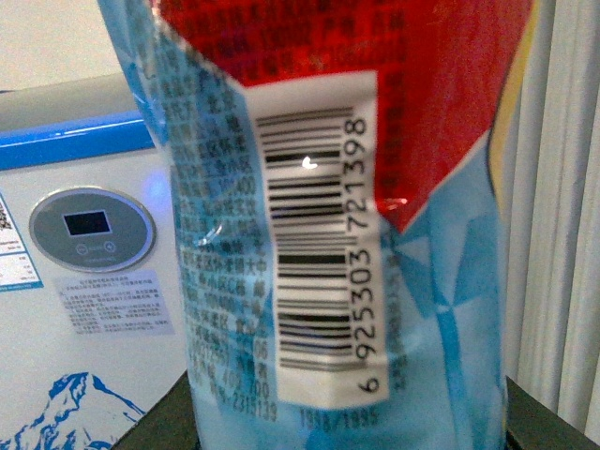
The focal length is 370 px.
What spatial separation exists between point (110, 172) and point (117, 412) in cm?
24.4

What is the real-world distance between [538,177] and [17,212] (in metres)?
0.51

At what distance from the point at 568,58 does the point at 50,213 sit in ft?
1.58

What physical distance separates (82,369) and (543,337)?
0.54 meters

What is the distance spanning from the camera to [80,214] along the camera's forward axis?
0.912 feet

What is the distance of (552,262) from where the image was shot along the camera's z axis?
0.43 metres

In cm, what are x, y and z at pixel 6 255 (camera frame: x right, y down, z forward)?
(-23.6, 2.1, 29.7)

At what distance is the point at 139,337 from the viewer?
0.33 meters

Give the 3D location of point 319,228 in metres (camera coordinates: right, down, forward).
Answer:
(0.003, 0.000, 0.055)

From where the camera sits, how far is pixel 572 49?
355 millimetres

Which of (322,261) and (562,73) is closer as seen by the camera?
(322,261)

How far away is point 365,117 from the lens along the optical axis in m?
0.05

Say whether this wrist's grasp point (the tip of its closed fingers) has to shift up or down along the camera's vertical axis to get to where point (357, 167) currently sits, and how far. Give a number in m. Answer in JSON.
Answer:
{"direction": "up", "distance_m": 0.031}

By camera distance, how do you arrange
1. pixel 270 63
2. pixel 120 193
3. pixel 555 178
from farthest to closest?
pixel 555 178 > pixel 120 193 > pixel 270 63

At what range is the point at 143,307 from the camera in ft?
1.03

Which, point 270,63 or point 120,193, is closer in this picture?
point 270,63

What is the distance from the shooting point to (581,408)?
1.435 feet

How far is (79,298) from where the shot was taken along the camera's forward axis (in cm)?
31.1

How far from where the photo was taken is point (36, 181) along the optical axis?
0.27 m

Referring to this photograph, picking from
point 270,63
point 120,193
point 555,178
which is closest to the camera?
point 270,63

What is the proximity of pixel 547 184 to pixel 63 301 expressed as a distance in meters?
0.50

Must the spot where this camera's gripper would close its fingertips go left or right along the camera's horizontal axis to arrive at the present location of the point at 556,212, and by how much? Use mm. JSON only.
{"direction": "right", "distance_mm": 277}

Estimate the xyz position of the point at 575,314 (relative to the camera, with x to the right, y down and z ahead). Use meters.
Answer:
(0.310, 0.096, 0.417)

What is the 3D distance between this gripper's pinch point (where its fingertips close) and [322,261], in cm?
4.8

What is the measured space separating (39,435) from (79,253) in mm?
225

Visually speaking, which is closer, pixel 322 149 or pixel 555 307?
pixel 322 149

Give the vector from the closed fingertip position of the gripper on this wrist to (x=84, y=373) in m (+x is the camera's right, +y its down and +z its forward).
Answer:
(-0.208, 0.112, 0.243)
